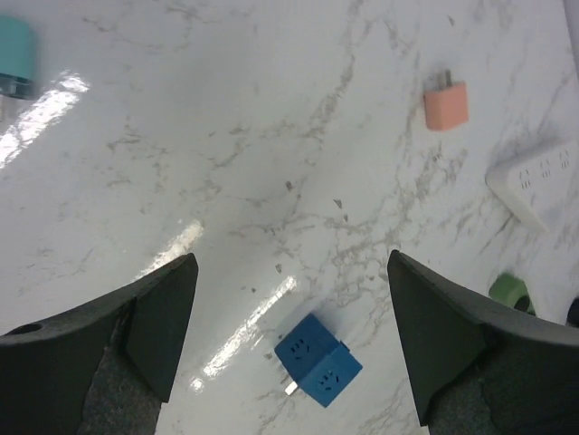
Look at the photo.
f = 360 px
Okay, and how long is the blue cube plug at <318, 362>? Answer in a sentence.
Measured along its longest side, the blue cube plug at <318, 362> is about 8 cm.
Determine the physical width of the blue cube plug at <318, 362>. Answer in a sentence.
Width-wise, the blue cube plug at <318, 362> comes in at 6 cm.
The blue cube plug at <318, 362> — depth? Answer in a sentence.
From the lens, the blue cube plug at <318, 362> is about 35 cm away.
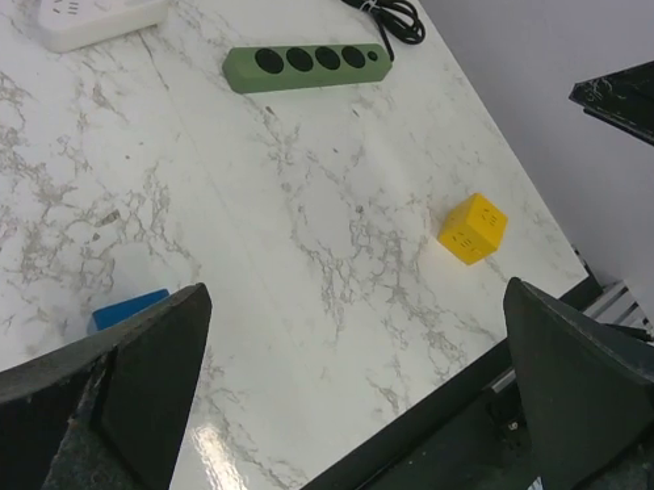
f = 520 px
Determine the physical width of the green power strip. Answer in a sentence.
Width-wise, the green power strip comes in at 5 cm.
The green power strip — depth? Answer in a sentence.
From the lens, the green power strip is about 62 cm away.
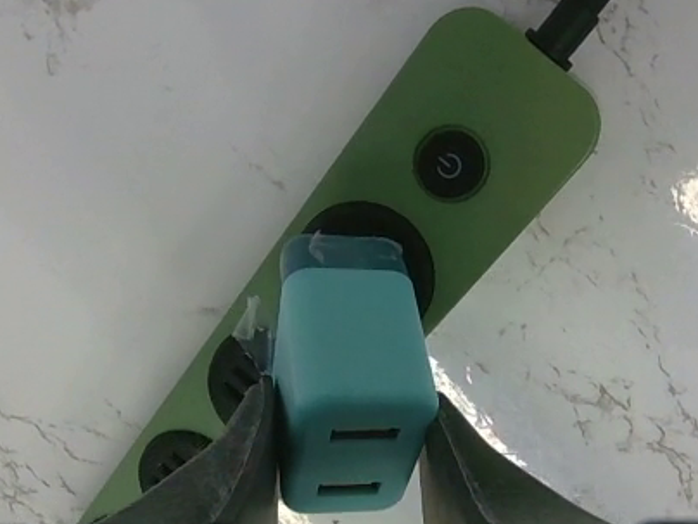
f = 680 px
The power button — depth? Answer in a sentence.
From the lens, the power button is about 16 cm away.
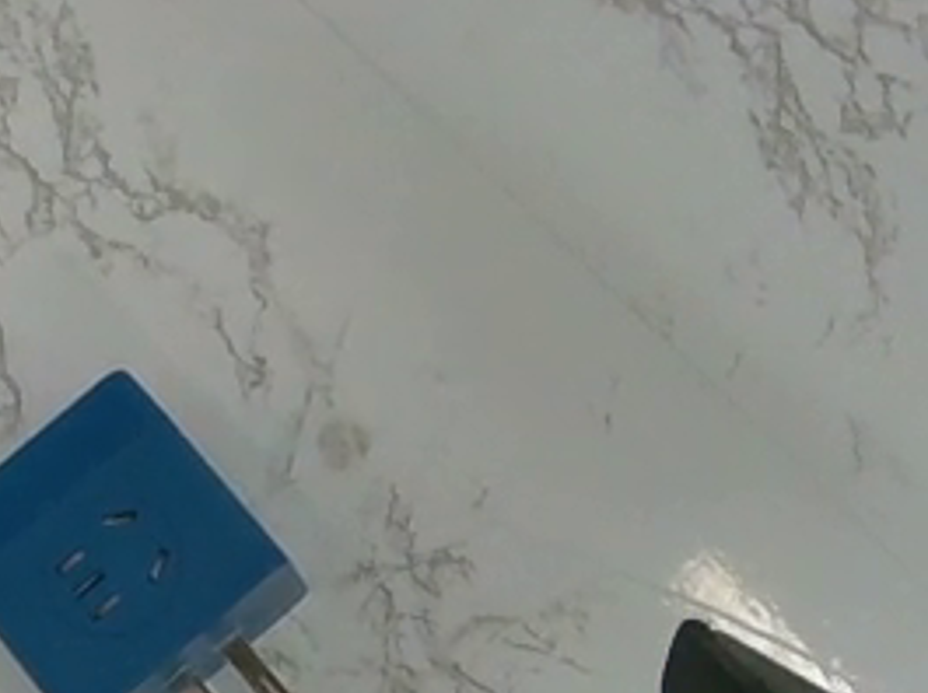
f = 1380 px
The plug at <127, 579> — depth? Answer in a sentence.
From the lens, the plug at <127, 579> is about 29 cm away.
